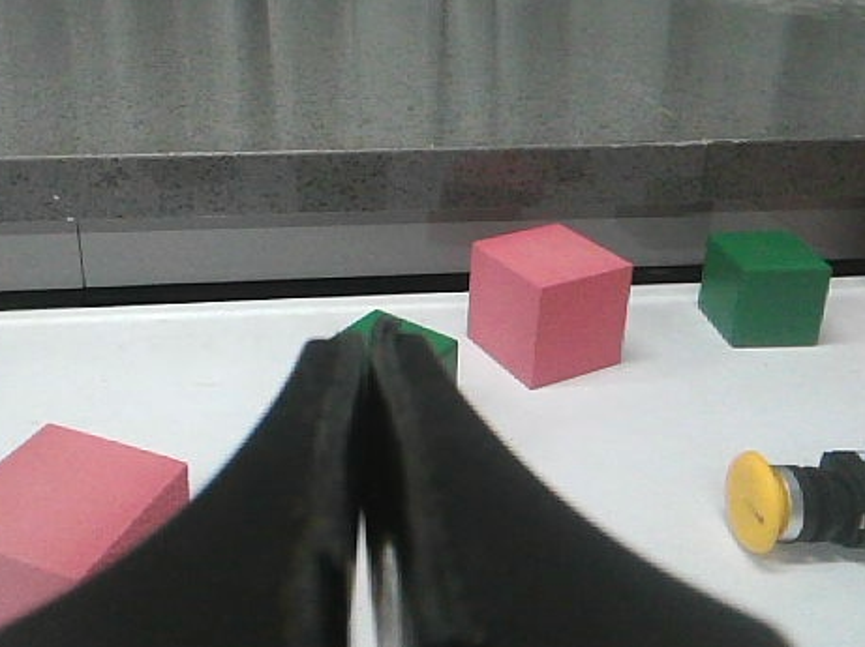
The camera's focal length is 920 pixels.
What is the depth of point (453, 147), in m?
0.527
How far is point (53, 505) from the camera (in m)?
0.303
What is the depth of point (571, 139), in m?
0.542
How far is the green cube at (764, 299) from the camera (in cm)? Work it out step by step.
Real size ≈ 6.5 cm
Endpoints: (764, 231), (764, 346)
Size in pixels = 346 - 231 = 115 px
Depth = focal length × real size / size in pixels = 920 × 6.5 / 115 = 52.0 cm
